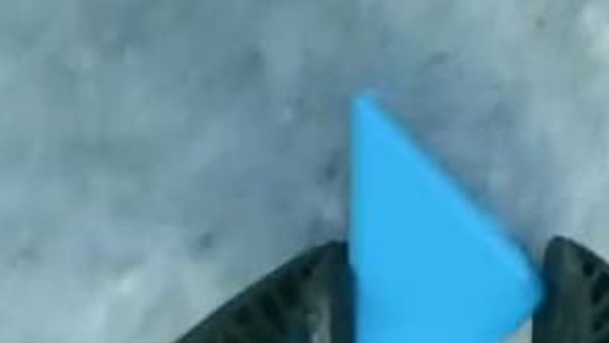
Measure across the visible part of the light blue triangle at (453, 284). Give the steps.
Physical size ≈ 2.4 cm
Edges: (351, 283), (540, 285)
Apparent size = sqrt((540 - 351)^2 + (285 - 283)^2) = 189 px
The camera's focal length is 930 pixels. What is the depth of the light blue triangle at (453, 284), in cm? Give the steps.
Distance = focal length * physical size / apparent size = 930 * 2.4 / 189 = 11.8 cm
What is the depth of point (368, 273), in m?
0.118
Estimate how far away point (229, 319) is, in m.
0.105
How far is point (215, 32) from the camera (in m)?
0.135
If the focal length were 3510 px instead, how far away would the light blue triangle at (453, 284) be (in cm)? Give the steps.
Distance = focal length * physical size / apparent size = 3510 * 2.4 / 189 = 44.6 cm
